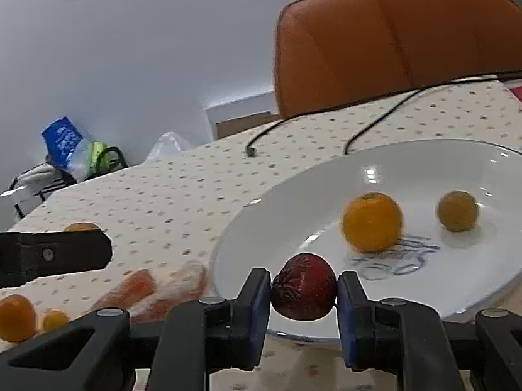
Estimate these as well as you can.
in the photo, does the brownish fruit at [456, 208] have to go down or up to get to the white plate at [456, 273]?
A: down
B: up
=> A: down
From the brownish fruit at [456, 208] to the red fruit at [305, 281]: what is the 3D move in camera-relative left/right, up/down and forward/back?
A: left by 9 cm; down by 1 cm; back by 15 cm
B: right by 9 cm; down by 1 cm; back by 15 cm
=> A: left by 9 cm; down by 1 cm; back by 15 cm
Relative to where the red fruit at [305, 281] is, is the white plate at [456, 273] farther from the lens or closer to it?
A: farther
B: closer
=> A: farther
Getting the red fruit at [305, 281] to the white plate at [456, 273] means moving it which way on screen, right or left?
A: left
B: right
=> B: right
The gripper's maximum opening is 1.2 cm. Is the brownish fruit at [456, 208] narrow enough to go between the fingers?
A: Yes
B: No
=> B: No
